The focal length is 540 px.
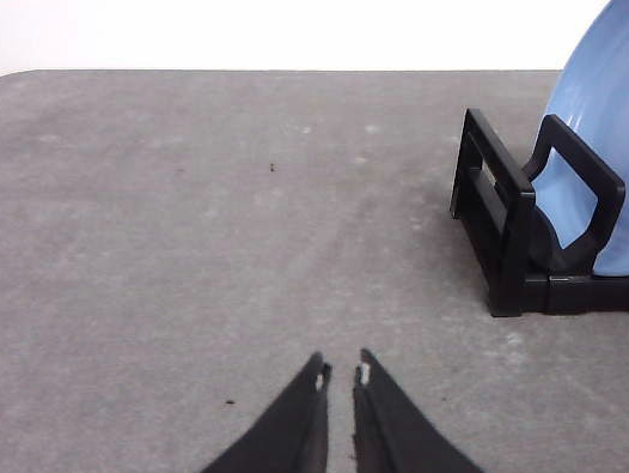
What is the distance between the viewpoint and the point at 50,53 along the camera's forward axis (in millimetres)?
700

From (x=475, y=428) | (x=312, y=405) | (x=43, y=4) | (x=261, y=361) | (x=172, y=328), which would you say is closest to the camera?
(x=312, y=405)

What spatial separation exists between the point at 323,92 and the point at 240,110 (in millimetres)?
106

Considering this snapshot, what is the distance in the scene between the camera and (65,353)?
288 millimetres

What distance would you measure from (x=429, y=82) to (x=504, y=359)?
463 mm

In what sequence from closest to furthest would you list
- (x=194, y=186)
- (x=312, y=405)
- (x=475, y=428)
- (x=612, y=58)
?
(x=312, y=405) → (x=475, y=428) → (x=612, y=58) → (x=194, y=186)

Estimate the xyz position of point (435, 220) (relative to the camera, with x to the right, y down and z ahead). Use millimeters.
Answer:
(89, -11, 392)

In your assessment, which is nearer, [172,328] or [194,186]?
[172,328]

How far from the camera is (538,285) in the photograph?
300 mm

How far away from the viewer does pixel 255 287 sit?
331mm

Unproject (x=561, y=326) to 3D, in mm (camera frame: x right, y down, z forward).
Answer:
(138, 50, 297)

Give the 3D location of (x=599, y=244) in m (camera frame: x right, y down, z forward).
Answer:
(0.154, 0.005, 0.288)

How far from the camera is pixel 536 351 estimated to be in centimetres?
28.1

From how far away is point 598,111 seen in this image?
369mm

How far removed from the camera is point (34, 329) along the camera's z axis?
304mm

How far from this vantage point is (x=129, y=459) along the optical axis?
23.5cm

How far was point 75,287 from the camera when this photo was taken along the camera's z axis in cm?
33.4

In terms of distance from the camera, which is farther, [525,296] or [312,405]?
[525,296]

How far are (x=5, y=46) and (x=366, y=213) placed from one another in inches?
21.97

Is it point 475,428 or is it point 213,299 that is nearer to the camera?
point 475,428

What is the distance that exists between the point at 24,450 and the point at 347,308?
0.551ft

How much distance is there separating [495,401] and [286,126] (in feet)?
1.20

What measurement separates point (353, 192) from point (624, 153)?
0.628 ft
